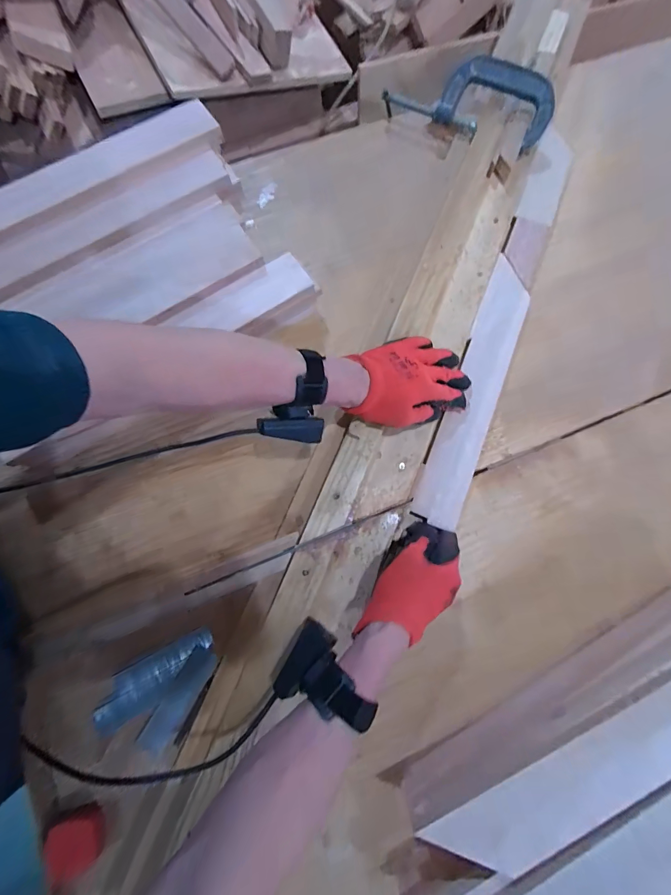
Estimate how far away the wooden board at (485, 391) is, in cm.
50.2
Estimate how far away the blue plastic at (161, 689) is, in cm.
41.4
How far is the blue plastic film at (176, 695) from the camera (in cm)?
40.7
